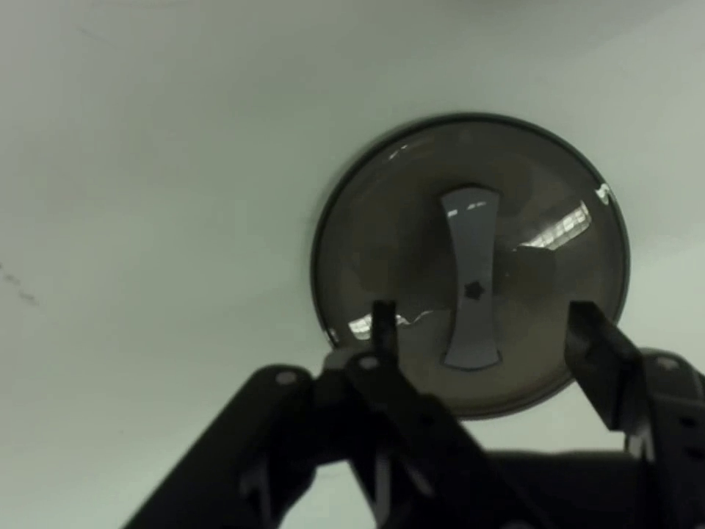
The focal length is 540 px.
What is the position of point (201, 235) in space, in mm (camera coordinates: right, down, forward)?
(-54, -10, 197)

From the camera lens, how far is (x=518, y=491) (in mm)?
77

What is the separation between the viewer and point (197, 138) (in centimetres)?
18.9

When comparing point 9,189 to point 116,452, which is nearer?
point 9,189

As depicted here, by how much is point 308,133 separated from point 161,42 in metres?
0.056

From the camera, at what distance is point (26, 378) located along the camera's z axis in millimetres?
218

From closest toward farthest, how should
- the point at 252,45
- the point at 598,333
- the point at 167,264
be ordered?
1. the point at 598,333
2. the point at 252,45
3. the point at 167,264

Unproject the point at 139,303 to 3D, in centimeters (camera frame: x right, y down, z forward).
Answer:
(-8.0, 1.5, 20.6)

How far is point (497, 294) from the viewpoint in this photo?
19.2cm

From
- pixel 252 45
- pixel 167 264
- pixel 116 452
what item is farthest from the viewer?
pixel 116 452

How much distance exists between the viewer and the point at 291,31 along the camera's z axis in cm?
17.7

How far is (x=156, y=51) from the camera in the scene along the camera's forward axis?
0.599 feet

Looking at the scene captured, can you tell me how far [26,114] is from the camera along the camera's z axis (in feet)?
0.628

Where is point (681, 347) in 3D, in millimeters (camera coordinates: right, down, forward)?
(122, 31, 193)

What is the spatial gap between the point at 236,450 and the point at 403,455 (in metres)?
0.030

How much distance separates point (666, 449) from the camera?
8.6cm

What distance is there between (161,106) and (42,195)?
5.5cm

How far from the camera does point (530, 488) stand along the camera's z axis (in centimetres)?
8.5

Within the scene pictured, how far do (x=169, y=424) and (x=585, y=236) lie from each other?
17.4cm

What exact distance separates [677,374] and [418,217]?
0.096 metres

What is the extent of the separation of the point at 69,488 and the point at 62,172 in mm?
131

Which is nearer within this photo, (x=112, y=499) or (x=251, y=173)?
(x=251, y=173)
